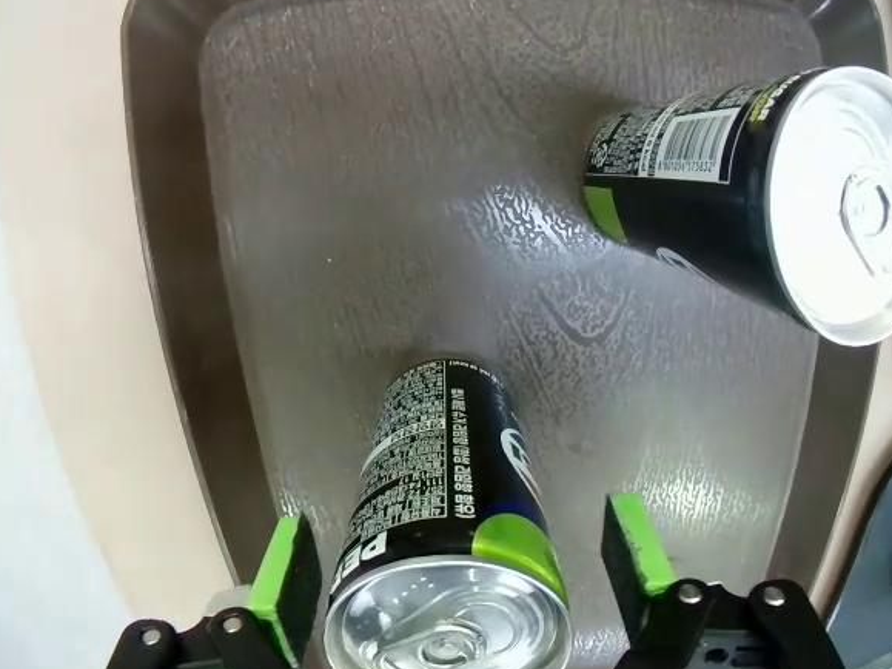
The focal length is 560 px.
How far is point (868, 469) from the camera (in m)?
0.24
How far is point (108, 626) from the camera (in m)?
0.27
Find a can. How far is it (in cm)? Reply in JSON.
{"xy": [449, 608], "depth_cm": 9.9}
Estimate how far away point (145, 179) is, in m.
0.16
